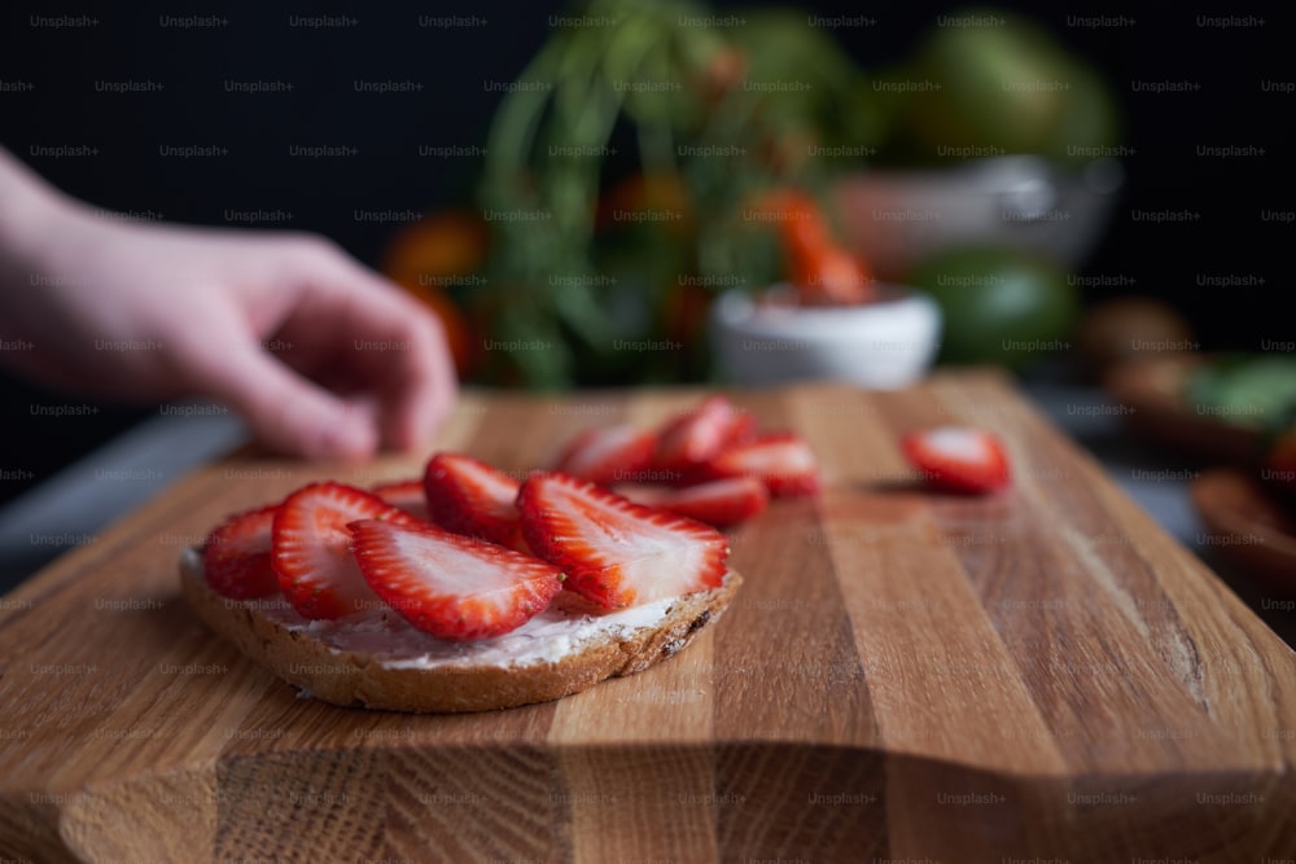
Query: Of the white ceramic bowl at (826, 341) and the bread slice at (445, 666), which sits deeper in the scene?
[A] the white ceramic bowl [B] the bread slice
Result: A
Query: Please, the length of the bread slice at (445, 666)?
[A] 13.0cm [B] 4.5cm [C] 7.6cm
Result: A
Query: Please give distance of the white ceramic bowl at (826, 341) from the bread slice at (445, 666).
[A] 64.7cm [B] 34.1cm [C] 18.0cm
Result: B
